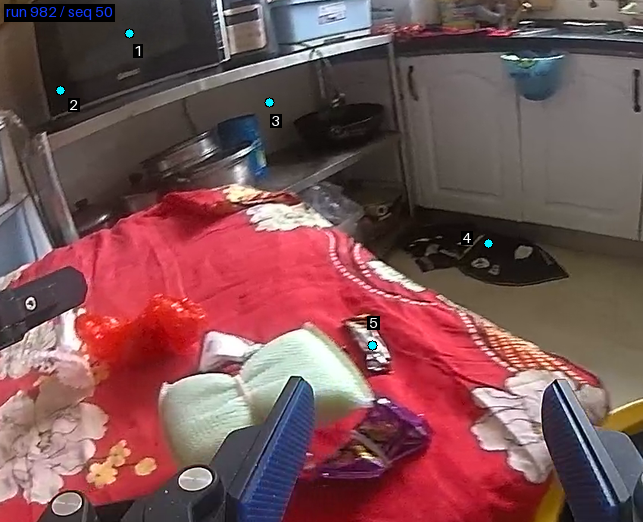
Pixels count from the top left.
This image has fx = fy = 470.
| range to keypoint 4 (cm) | 153.7 |
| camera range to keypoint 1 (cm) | 81.3 |
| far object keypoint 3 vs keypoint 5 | keypoint 3 |
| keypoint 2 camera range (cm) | 78.8 |
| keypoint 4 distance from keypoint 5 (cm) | 128.8 |
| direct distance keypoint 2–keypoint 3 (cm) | 94.3 |
